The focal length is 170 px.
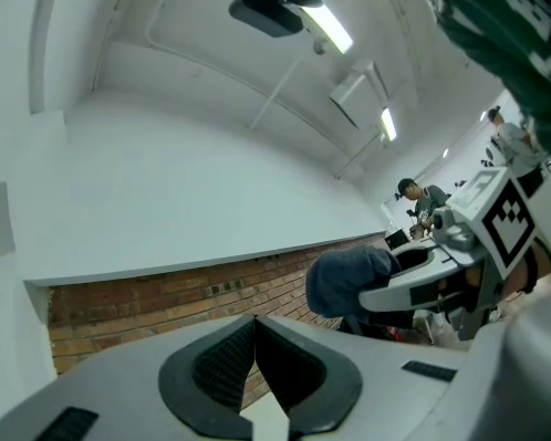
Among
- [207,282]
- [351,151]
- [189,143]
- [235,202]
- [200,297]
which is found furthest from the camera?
[351,151]

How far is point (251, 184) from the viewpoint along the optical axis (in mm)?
1216

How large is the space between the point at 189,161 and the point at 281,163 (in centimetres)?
118.6

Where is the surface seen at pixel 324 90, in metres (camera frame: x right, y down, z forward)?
(0.754, -1.886, 2.117)

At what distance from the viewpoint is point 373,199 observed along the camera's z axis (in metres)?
4.46

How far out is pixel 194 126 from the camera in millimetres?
1254

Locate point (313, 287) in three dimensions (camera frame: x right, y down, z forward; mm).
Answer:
(43, 73, 173)

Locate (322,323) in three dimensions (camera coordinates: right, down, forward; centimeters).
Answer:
(34.0, 69.3, 101.6)

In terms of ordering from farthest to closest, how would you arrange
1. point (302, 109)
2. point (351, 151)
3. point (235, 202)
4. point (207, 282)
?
1. point (351, 151)
2. point (302, 109)
3. point (235, 202)
4. point (207, 282)

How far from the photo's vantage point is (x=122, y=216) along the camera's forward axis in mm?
491

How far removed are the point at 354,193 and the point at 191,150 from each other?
11.948 feet

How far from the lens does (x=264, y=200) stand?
1.19m

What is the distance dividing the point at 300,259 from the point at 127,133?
1.50 metres

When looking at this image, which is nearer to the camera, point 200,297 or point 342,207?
point 200,297

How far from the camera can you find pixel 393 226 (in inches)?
174.28

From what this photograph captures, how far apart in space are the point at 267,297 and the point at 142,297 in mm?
631

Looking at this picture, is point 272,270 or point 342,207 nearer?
point 272,270

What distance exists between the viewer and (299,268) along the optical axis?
1.22 meters

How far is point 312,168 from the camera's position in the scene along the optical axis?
264.8 cm

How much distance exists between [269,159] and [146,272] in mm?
1555

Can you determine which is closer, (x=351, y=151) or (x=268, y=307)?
(x=268, y=307)

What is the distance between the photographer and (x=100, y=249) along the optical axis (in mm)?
375

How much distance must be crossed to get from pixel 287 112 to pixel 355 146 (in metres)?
2.09
